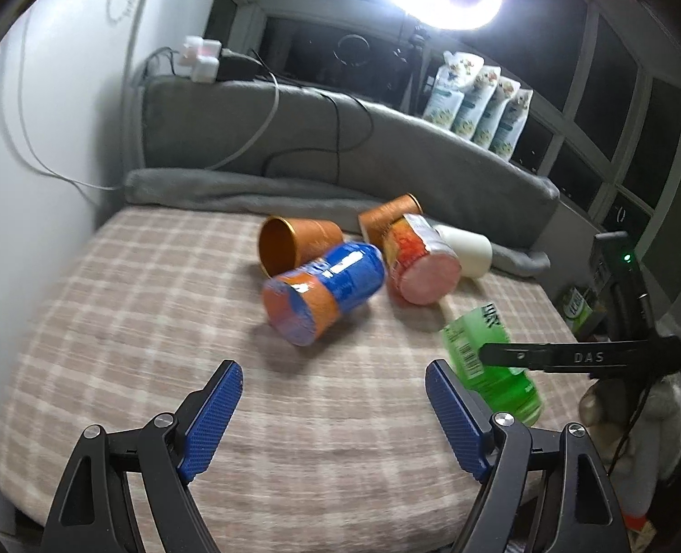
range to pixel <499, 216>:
48.6 centimetres
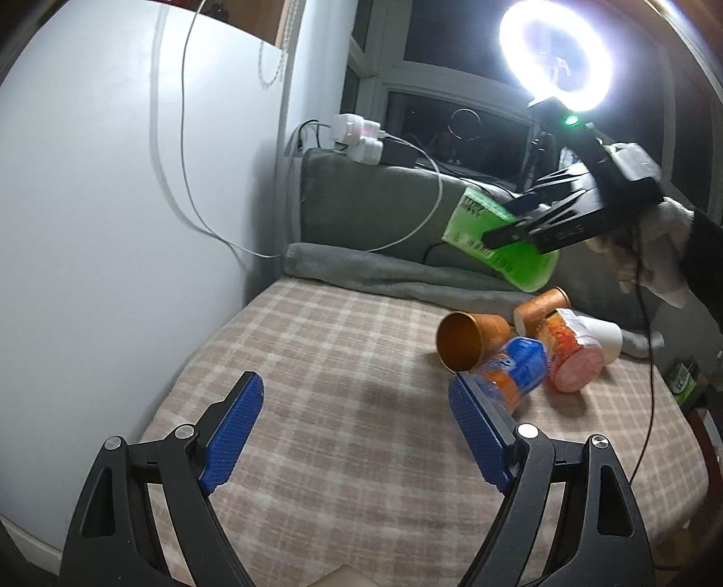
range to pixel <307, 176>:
42.5 centimetres
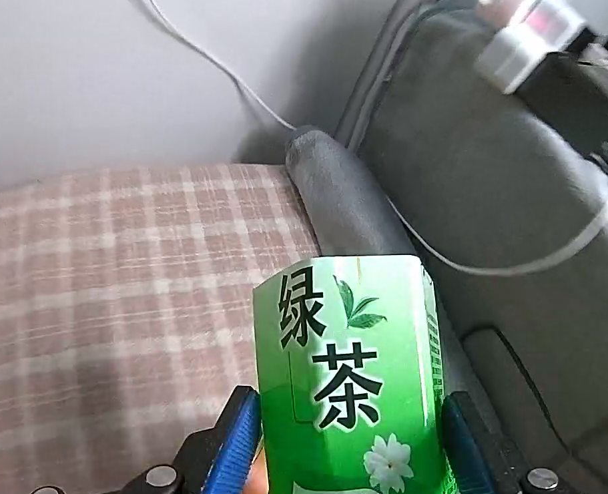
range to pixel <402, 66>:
30.6 centimetres
